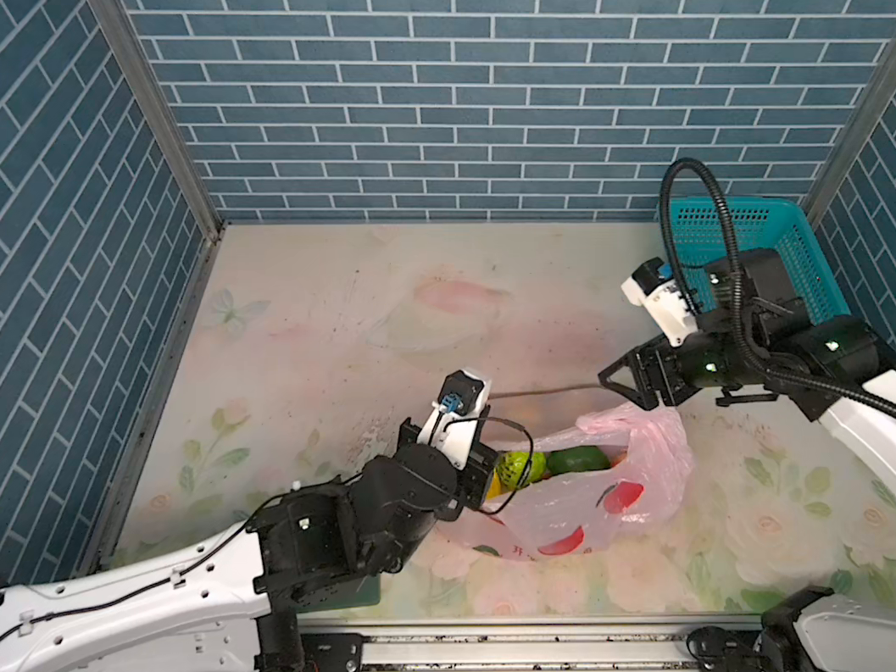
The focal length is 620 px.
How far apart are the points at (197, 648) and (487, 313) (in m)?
0.656
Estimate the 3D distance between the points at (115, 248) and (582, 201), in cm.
82.3
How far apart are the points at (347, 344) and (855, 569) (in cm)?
81.7
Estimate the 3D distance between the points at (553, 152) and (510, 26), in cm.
25.5
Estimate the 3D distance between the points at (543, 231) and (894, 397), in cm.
80.2
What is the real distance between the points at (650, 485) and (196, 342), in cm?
77.8
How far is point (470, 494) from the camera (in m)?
0.613
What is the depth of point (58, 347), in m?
0.819
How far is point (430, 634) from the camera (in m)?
0.784
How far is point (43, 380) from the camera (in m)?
0.798
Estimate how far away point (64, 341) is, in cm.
83.6
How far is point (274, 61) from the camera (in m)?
1.008
